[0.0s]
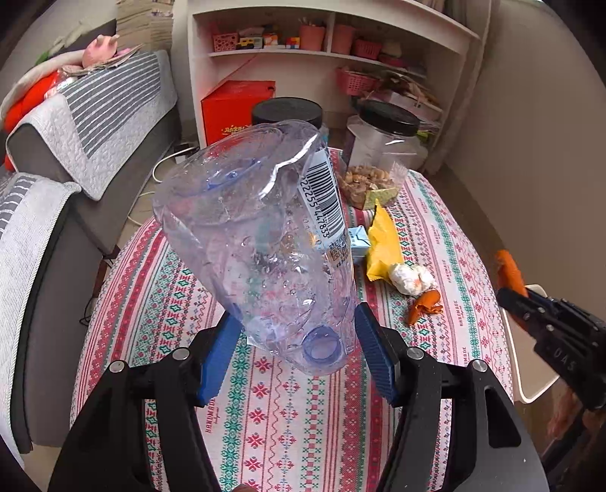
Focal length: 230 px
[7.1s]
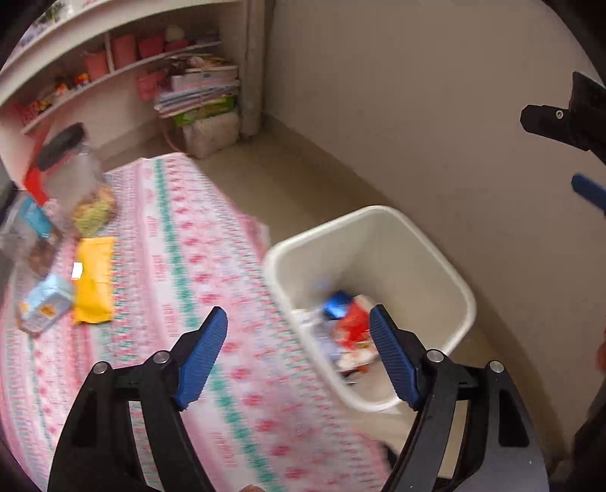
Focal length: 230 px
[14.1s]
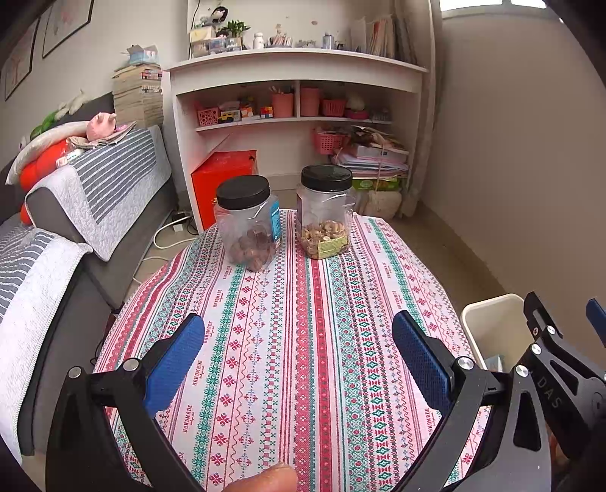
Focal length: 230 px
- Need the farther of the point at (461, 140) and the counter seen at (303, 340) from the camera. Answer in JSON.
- {"result": "point at (461, 140)"}
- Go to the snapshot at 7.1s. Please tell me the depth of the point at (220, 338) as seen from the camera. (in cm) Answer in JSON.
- {"result_cm": 9.7}
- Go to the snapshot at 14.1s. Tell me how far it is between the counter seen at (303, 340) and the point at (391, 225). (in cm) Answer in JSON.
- {"result_cm": 86.2}
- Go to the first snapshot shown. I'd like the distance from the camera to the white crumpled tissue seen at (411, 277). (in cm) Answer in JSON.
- {"result_cm": 25.6}
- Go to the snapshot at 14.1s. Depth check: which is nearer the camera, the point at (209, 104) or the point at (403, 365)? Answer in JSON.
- {"result": "point at (403, 365)"}
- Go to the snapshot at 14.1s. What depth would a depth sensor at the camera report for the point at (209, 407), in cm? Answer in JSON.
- {"result_cm": 23.6}
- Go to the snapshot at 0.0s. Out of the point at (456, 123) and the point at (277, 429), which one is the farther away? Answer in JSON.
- {"result": "point at (456, 123)"}
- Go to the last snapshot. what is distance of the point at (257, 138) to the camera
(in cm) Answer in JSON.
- {"result_cm": 114.1}
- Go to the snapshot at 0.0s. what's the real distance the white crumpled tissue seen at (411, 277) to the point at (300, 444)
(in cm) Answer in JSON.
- {"result_cm": 22.5}
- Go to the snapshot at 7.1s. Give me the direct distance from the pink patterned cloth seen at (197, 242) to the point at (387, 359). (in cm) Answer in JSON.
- {"result_cm": 25.9}
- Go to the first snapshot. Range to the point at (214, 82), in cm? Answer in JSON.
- {"result_cm": 74.5}
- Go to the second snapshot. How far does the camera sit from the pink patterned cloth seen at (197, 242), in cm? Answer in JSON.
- {"result_cm": 27.6}
